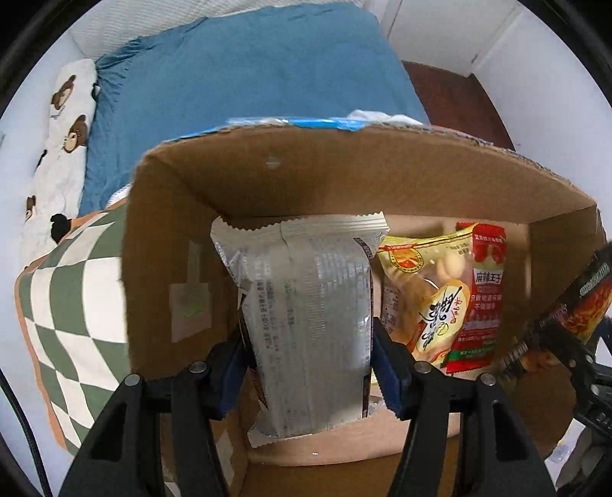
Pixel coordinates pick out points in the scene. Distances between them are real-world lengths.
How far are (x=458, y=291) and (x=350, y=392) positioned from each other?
4.12 inches

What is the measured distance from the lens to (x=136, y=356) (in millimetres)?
72

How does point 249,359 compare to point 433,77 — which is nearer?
point 249,359

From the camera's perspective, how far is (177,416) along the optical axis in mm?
48

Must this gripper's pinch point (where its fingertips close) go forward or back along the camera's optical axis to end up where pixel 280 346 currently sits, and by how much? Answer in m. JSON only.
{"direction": "back", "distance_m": 0.046}

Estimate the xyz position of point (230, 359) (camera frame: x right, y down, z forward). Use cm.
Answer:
(-2.7, 3.7, 7.8)

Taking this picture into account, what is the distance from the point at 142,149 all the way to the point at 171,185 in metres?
0.651

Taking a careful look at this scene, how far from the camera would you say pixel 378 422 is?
161 millimetres

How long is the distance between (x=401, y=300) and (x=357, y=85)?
0.662 meters

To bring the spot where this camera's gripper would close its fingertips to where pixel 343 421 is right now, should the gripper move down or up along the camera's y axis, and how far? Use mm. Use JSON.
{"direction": "down", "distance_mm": 41}

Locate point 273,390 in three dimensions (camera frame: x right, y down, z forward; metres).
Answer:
(-0.013, 0.054, 0.086)

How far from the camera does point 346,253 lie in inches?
3.54

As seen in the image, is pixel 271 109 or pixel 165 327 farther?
pixel 271 109

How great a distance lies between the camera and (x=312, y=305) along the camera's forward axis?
0.279ft

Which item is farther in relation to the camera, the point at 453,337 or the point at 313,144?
the point at 453,337

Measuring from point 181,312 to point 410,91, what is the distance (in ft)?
2.638

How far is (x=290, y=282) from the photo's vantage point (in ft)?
0.274

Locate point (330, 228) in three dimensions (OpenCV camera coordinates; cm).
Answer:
(1.1, -1.2, 10.1)

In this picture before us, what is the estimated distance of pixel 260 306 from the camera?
83 mm

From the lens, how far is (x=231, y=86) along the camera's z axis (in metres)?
0.544

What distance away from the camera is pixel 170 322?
0.320ft

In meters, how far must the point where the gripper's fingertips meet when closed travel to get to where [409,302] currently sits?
0.070

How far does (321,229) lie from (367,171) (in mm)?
41

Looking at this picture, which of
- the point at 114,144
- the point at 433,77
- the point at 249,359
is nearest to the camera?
the point at 249,359

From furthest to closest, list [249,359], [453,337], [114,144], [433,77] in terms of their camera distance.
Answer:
[433,77], [114,144], [453,337], [249,359]

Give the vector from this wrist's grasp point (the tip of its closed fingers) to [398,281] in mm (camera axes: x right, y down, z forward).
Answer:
(62, -18, 19)
